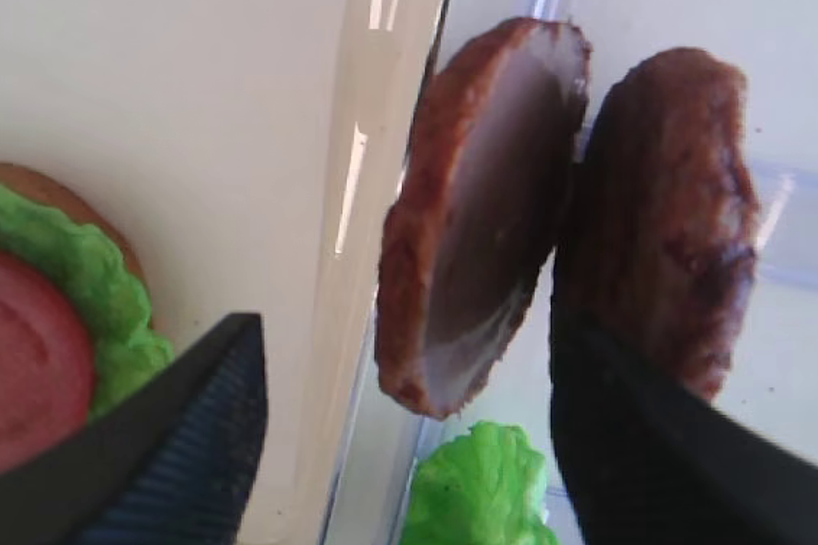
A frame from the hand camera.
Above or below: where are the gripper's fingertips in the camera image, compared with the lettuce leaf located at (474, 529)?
above
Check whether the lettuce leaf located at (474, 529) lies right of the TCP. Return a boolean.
true
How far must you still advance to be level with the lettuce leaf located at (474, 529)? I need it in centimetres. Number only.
7.2
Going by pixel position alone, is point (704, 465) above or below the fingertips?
below
